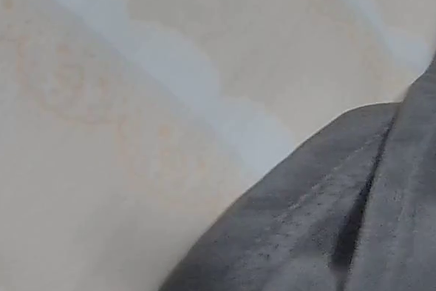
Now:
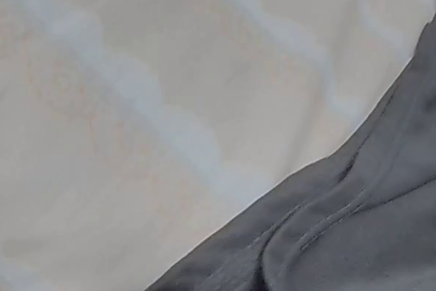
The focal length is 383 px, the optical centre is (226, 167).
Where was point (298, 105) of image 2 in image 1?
[325, 29]
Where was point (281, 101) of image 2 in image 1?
[302, 23]
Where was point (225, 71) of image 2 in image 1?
out of view
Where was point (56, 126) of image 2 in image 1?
out of view
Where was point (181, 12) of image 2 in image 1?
out of view
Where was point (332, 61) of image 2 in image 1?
out of view
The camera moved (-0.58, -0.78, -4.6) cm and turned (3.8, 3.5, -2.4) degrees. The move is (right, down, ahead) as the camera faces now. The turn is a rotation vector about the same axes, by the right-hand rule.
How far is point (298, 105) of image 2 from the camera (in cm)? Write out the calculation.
Match in image 1: (325, 29)
Lens distortion: too large to triangulate
Estimated depth ≈ 16.8 cm
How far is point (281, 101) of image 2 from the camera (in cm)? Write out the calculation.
Match in image 1: (302, 23)
Lens distortion: too large to triangulate
Estimated depth ≈ 16.3 cm
